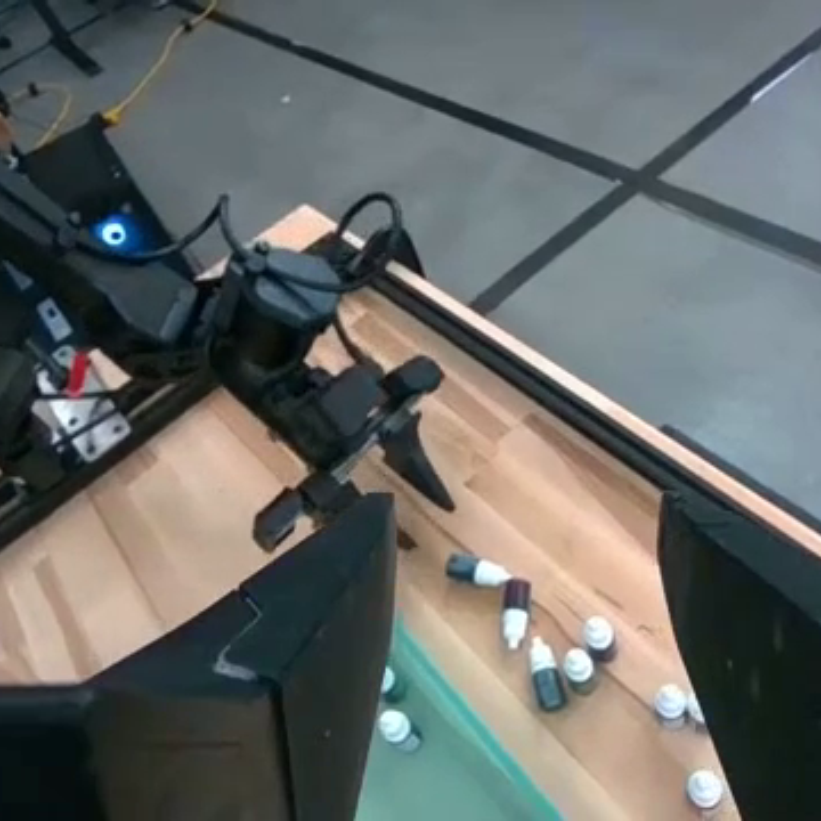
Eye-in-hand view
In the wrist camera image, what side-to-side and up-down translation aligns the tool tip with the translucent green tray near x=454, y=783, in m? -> 0.022 m left / 0.338 m down
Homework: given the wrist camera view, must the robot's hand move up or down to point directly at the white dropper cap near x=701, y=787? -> down
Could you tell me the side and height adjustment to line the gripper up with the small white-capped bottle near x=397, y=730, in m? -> 0.058 m left / 0.302 m down
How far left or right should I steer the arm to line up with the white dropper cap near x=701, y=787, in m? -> 0.122 m right
